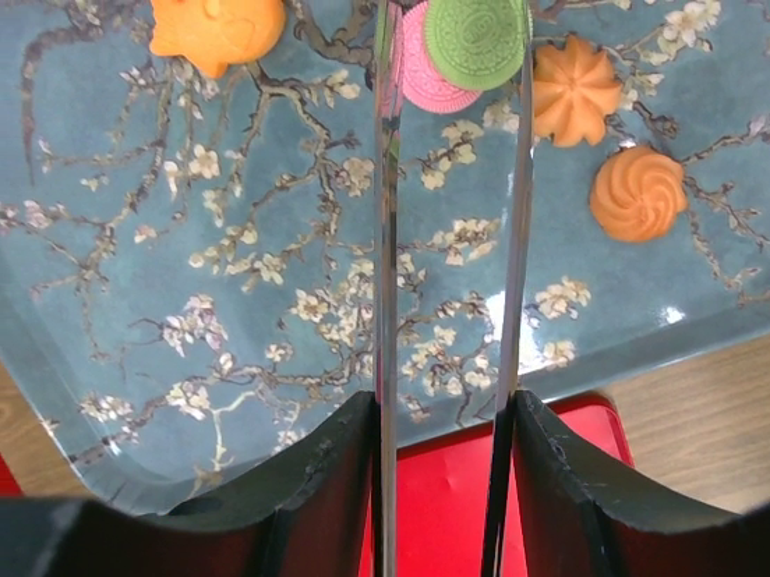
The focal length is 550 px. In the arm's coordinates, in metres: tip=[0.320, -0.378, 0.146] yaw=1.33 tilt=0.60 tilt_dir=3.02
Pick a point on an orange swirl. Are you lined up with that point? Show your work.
Orange swirl: pixel (638, 198)
Where the gripper would land if it went straight down: (466, 303)
Gap right in the picture ≈ 0.075 m
Gap up in the picture ≈ 0.050 m
Picture right, in the arm's axes = (cos(yaw), sin(yaw)) = (cos(1.33), sin(1.33)) = (0.238, 0.971)
Picture up, in the arm's axes = (-sin(yaw), cos(yaw)) = (-0.971, 0.238)
Move = gap right * picture right + gap up * picture up = 0.075 * (0.238, 0.971) + 0.050 * (-0.971, 0.238) = (-0.031, 0.085) m
Goal = tip + move = (0.320, -0.378) + (-0.031, 0.085) = (0.289, -0.293) m
Length of the move = sqrt((-0.031)^2 + 0.085^2) = 0.090 m
Lined up (within 0.02 m)? 0.090 >= 0.02, so no
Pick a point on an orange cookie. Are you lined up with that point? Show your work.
Orange cookie: pixel (576, 87)
Where the gripper would land if it went straight down: (466, 303)
Gap right in the picture ≈ 0.046 m
Gap up in the picture ≈ 0.096 m
Picture right, in the arm's axes = (cos(yaw), sin(yaw)) = (cos(1.33), sin(1.33)) = (0.238, 0.971)
Picture up, in the arm's axes = (-sin(yaw), cos(yaw)) = (-0.971, 0.238)
Move = gap right * picture right + gap up * picture up = 0.046 * (0.238, 0.971) + 0.096 * (-0.971, 0.238) = (-0.082, 0.068) m
Goal = tip + move = (0.320, -0.378) + (-0.082, 0.068) = (0.238, -0.310) m
Length of the move = sqrt((-0.082)^2 + 0.068^2) = 0.107 m
Lined up (within 0.02 m)? 0.107 >= 0.02, so no
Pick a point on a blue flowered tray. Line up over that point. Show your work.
Blue flowered tray: pixel (186, 215)
Where the gripper would land if it went straight down: (466, 303)
Gap right in the picture ≈ -0.139 m
Gap up in the picture ≈ 0.043 m
Picture right, in the arm's axes = (cos(yaw), sin(yaw)) = (cos(1.33), sin(1.33)) = (0.238, 0.971)
Picture up, in the arm's axes = (-sin(yaw), cos(yaw)) = (-0.971, 0.238)
Move = gap right * picture right + gap up * picture up = -0.139 * (0.238, 0.971) + 0.043 * (-0.971, 0.238) = (-0.075, -0.125) m
Goal = tip + move = (0.320, -0.378) + (-0.075, -0.125) = (0.245, -0.503) m
Length of the move = sqrt((-0.075)^2 + (-0.125)^2) = 0.146 m
Lined up to begin with (within 0.02 m)? 0.146 >= 0.02, so no
